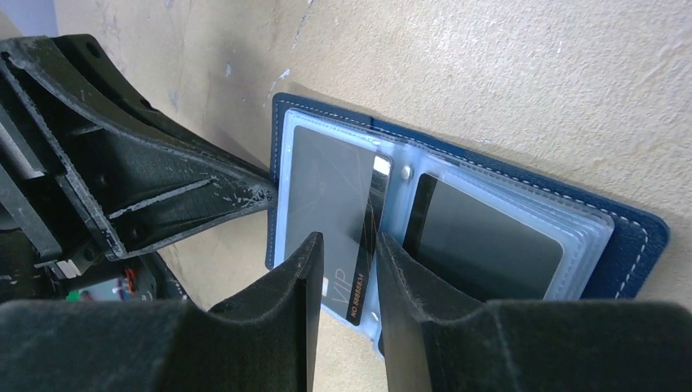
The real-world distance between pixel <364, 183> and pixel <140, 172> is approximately 11 cm.
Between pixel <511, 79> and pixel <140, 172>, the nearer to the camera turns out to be pixel <511, 79>.
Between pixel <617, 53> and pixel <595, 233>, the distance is 5 cm.
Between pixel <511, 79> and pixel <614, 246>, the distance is 6 cm.
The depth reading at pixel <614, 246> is 10 cm.
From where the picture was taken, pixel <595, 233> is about 10 cm away.
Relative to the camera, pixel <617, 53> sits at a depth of 9 cm.
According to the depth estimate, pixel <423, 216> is 13 cm from the camera.
